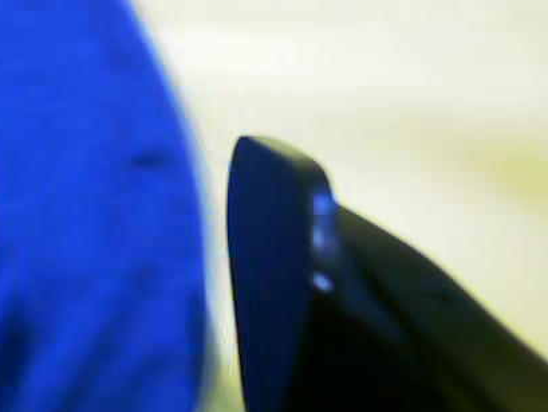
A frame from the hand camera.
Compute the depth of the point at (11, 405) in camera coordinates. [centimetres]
17.7 cm.
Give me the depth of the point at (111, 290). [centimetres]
18.7 cm.
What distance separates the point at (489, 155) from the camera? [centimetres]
20.9 cm.
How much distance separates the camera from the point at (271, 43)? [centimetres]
21.4 cm.
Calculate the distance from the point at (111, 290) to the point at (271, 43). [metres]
0.084 m.
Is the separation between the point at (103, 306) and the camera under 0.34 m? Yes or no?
Yes.
